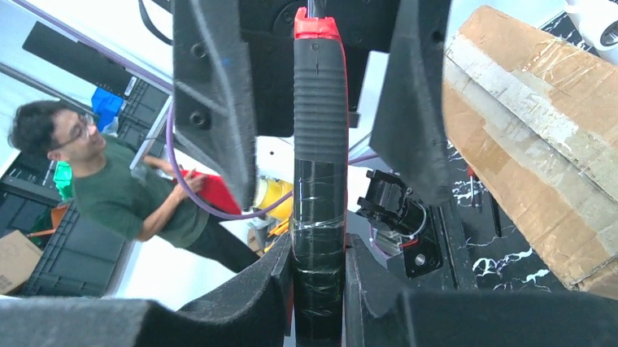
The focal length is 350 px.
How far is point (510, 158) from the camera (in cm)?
31.0
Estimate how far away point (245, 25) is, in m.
0.16
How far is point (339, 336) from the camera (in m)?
0.12
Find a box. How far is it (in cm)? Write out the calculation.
Pixel: (564, 127)
Edge pixels: (531, 245), (617, 68)
Apparent span = sqrt((617 - 531)^2 + (245 - 68)^2) = 197 px
Actual span: about 14.3 cm
Depth = focal length * actual span / apparent span = 350 * 14.3 / 197 = 25.4 cm
